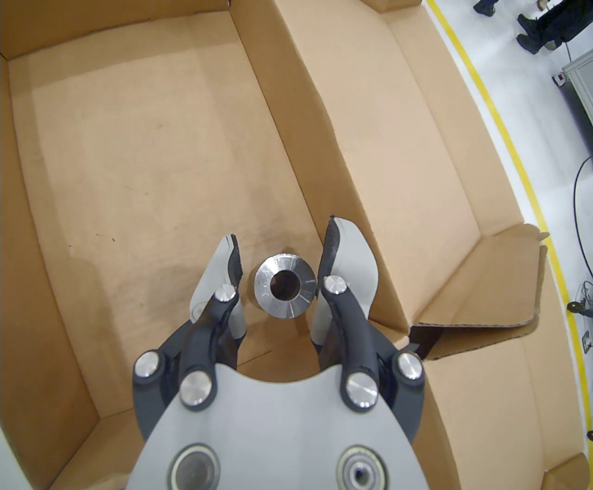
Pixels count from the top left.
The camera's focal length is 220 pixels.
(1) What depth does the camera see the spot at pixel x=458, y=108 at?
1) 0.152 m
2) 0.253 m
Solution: 2) 0.253 m
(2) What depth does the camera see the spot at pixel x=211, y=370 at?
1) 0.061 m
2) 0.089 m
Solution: 1) 0.061 m
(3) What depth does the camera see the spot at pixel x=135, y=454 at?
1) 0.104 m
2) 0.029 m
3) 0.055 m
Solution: 1) 0.104 m
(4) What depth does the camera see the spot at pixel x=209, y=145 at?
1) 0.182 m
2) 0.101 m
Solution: 1) 0.182 m
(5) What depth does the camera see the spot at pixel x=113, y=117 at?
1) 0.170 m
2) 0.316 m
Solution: 1) 0.170 m
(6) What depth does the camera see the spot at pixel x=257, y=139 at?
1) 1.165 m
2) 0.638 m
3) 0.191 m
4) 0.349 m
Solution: 3) 0.191 m
